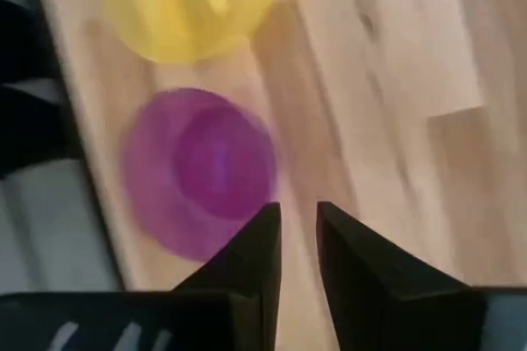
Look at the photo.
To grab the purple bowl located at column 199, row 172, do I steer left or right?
left
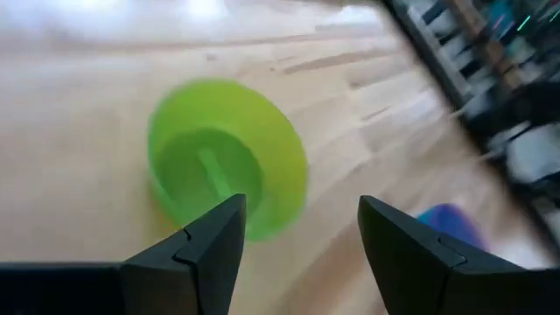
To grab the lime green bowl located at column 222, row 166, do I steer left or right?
left
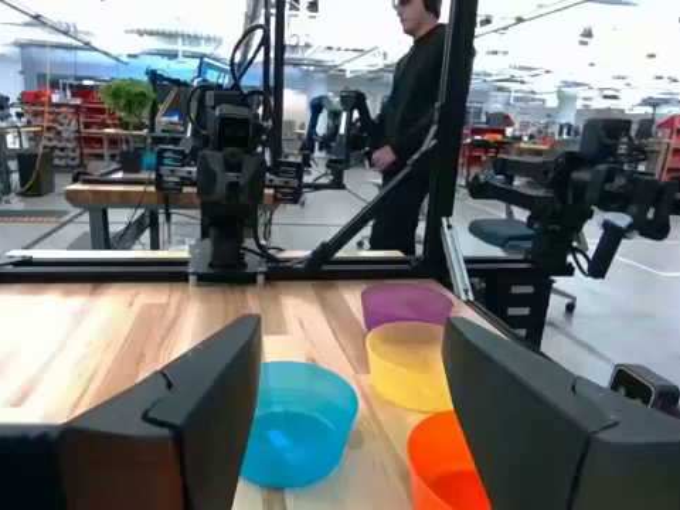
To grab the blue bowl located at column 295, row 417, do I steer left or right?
left
